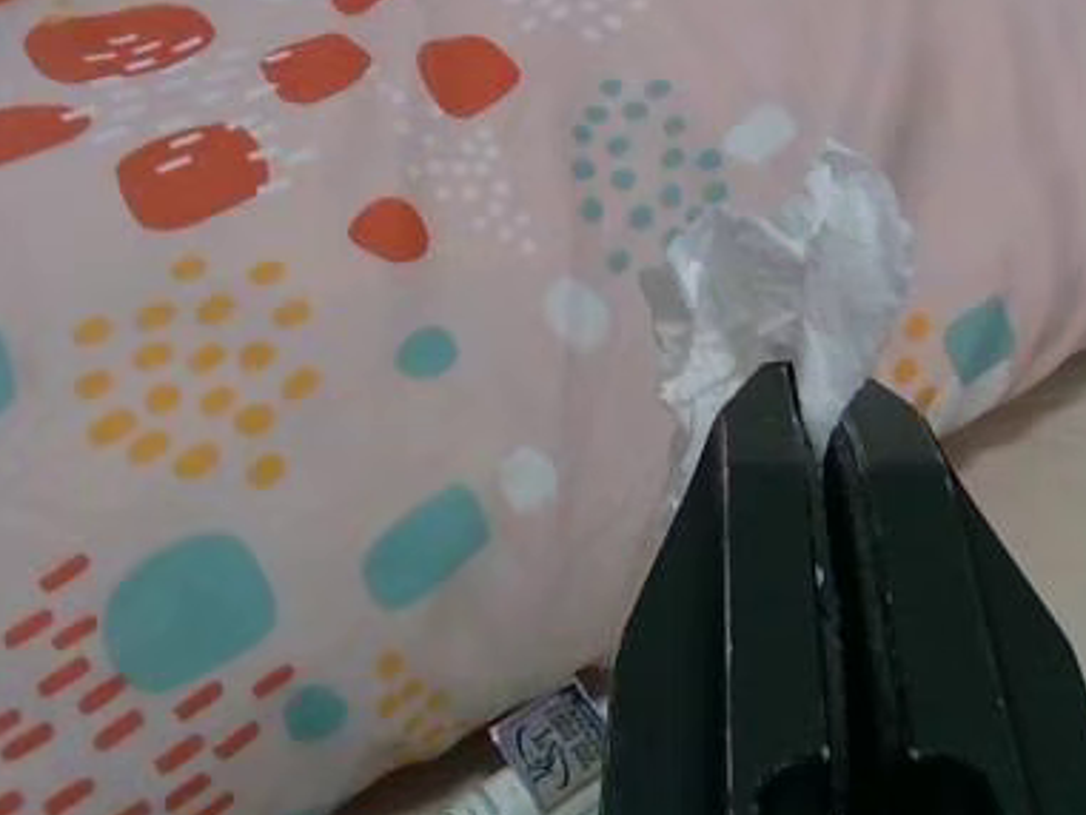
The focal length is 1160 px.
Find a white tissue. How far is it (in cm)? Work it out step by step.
Position in the image: (805, 289)
Edges: (658, 349), (910, 273)
Apparent size = sqrt((910 - 658)^2 + (349 - 273)^2) = 263 px
Physical size: about 2.7 cm
Distance from the camera = focal length * physical size / apparent size = 1160 * 2.7 / 263 = 11.9 cm
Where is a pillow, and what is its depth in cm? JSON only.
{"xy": [240, 212], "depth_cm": 28.5}
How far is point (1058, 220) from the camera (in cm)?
36.5
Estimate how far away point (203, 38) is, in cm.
32.6
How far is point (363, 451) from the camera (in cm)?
25.9
